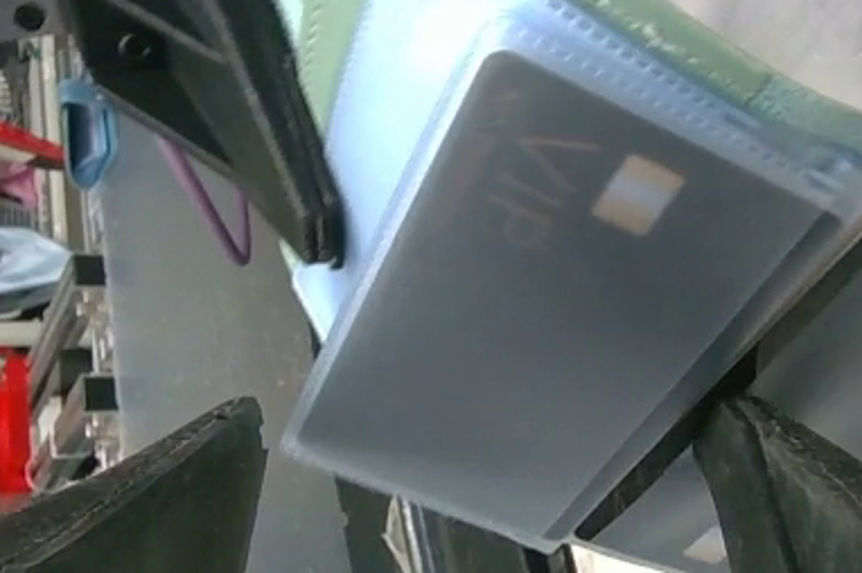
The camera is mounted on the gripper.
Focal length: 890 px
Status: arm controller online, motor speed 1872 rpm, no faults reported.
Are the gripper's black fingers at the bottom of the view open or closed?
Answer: The gripper is open, with its fingers spread apart.
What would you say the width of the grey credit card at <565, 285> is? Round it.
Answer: 0.05 m or so.
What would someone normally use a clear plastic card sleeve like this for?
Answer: Holding and protecting cards
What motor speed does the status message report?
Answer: The reported motor speed is 1872 rpm.
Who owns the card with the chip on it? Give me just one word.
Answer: Unknown
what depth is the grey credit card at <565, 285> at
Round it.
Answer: 0.12 m.
